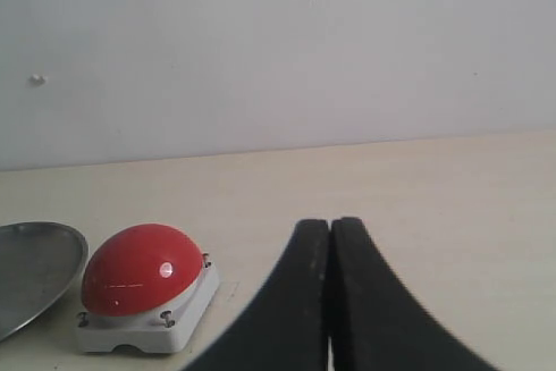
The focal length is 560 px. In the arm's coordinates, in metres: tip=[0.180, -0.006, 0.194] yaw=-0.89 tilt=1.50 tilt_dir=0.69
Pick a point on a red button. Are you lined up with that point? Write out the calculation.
Red button: at (145, 264)
Spot straight below the gripper: below the picture
Error right in the picture: about -0.151 m
Error up in the picture: about 0.232 m
Picture right, in the arm's axes = (cos(yaw), sin(yaw)) = (cos(-0.89), sin(-0.89)) = (0.629, -0.777)
Picture up, in the arm's axes = (-sin(yaw), cos(yaw)) = (0.777, 0.629)
Move = error right * picture right + error up * picture up = -0.151 * (0.629, -0.777) + 0.232 * (0.777, 0.629) = (0.085, 0.263) m
Goal = tip + move = (0.180, -0.006) + (0.085, 0.263) = (0.265, 0.257) m
Length of the move = sqrt(0.085^2 + 0.263^2) = 0.276 m
Lined up (within 0.02 m)? 0.276 >= 0.02, so no
